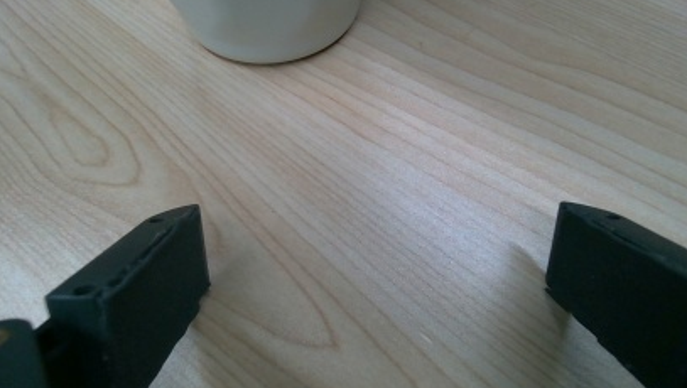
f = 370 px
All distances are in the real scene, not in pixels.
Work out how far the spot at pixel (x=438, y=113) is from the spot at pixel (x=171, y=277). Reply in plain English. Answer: Somewhere around 96 mm.
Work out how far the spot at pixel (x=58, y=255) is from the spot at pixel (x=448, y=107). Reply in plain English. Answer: Somewhere around 129 mm.
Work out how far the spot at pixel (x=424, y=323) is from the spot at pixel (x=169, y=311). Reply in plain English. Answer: Somewhere around 61 mm.
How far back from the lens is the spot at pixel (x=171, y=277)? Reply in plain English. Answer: Its depth is about 69 mm.
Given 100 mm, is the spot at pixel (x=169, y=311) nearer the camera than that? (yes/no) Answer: Yes
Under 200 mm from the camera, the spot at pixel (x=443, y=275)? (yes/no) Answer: Yes
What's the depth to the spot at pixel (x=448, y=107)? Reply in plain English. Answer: 126 mm.
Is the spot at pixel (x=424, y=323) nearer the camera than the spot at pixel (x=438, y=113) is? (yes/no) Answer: Yes
